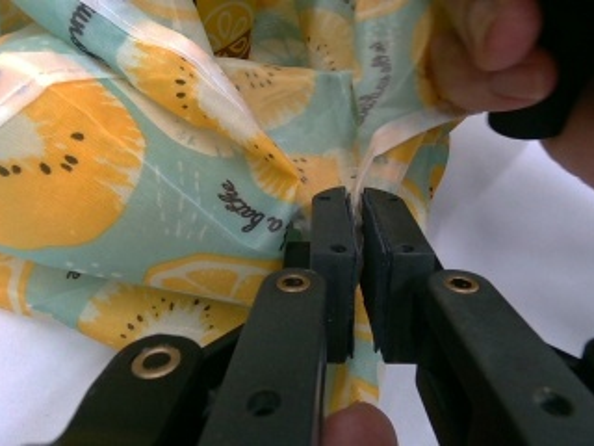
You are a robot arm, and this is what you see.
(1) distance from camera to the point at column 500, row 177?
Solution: Roughly 184mm.
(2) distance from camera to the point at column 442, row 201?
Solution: Roughly 167mm.
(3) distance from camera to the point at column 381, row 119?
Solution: Roughly 121mm.
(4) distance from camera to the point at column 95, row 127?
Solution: Roughly 81mm.
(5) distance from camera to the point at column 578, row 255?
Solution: Roughly 167mm.
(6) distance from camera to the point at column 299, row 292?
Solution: Roughly 70mm.
